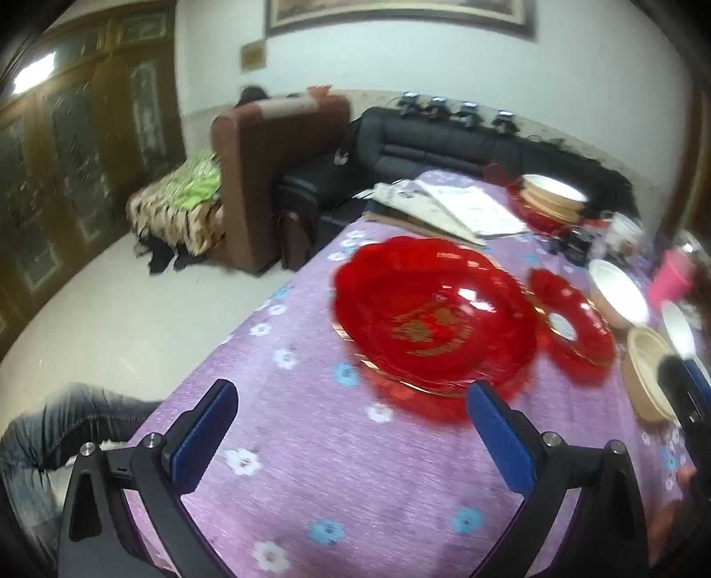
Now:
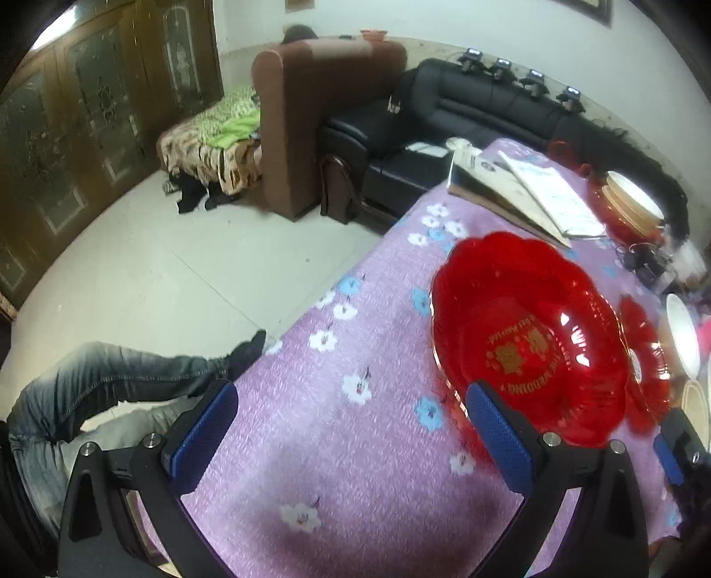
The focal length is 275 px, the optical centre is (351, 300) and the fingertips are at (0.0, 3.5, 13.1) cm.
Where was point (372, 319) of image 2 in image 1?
[297, 312]
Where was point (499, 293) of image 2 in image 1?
[404, 283]
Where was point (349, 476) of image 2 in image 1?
[281, 424]
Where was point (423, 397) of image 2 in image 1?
[339, 362]
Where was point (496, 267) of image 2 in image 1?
[395, 263]
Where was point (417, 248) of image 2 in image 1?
[334, 262]
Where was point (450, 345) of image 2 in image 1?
[357, 323]
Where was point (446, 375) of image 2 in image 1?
[355, 345]
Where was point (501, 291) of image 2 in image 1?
[404, 283]
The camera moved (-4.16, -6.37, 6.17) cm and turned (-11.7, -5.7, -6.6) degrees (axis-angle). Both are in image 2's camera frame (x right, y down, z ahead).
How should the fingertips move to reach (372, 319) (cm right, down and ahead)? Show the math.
In image 1: (297, 312)
Lens distortion: small
With the camera's turn undone = (297, 312) rotated by (11.7, 5.7, 6.6) degrees = (327, 251)
Disparity in y = 251 - 319 = -68 px
Pixels from centre = 251 - 300 = -49 px
Depth = (focal length * move down - pixels from centre * move ahead) / disparity = (275 * (-6.37) - (-49) * 6.17) / (-68) = (-1751.75 - (-302.33)) / (-68) = -1449.42 / (-68) = 21.3 cm
Right of the camera = (x - centre x) * depth / focal length = (372 - 351) * 21.3 / 275 = 1.6 cm
Down from the camera = (y - centre y) * depth / focal length = (319 - 300) * 21.3 / 275 = 1.5 cm
Offset = (right, down, depth) - fingertips = (1.6, 1.5, 21.3) - (0.0, 3.5, 13.1) = (1.6, -2.0, 8.2) cm
Between the fingers? no
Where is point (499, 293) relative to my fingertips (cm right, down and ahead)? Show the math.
In image 1: (404, 283)
Lens distortion: large, but it mostly cancels out here
With the camera's turn undone = (404, 283) rotated by (11.7, 5.7, 6.6) degrees = (440, 232)
Disparity in y = 232 - 293 = -61 px
Pixels from centre = 232 - 300 = -68 px
Depth = (focal length * move down - pixels from centre * move ahead) / disparity = (275 * (-6.37) - (-68) * 6.17) / (-61) = (-1751.75 - (-419.56)) / (-61) = -1332.19 / (-61) = 21.8 cm
Right of the camera: about 13.1 cm
Down from the camera: about -0.6 cm
Offset = (right, down, depth) - fingertips = (13.1, -0.6, 21.8) - (0.0, 3.5, 13.1) = (13.1, -4.1, 8.7) cm
Between the fingers? no
